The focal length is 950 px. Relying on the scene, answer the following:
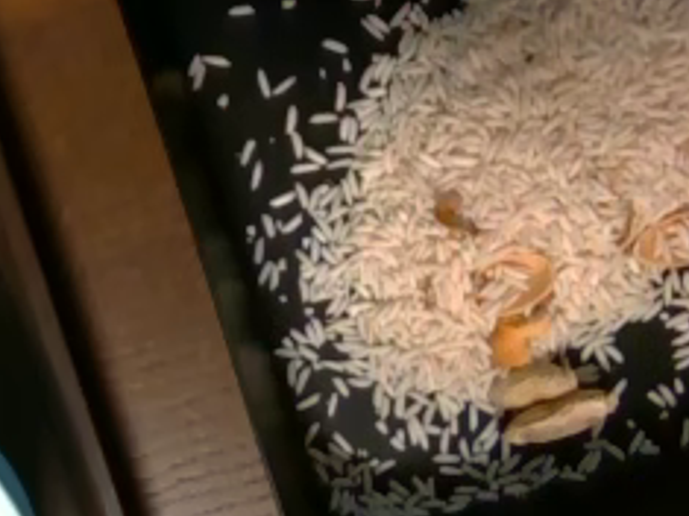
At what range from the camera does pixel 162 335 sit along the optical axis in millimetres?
242

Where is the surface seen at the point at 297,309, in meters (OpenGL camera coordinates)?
(-0.012, -0.013, -0.244)

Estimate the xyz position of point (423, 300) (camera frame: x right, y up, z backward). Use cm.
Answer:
(1.9, -1.1, -24.2)

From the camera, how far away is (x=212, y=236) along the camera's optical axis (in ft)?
0.78

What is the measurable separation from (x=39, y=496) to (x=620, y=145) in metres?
0.17

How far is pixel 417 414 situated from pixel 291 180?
6.8 centimetres

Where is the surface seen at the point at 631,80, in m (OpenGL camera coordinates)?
(0.066, 0.041, -0.245)

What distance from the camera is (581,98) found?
242 millimetres

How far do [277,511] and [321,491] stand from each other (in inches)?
0.51

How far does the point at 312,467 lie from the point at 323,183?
0.07m

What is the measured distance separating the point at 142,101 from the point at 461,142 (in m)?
0.08

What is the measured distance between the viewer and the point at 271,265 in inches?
9.56

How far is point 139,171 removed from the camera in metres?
0.24

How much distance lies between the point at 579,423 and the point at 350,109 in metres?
0.10

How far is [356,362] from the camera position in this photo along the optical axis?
0.25 metres

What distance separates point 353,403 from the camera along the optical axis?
9.72 inches

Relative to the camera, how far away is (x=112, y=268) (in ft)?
0.79

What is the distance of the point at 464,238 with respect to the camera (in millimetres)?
237
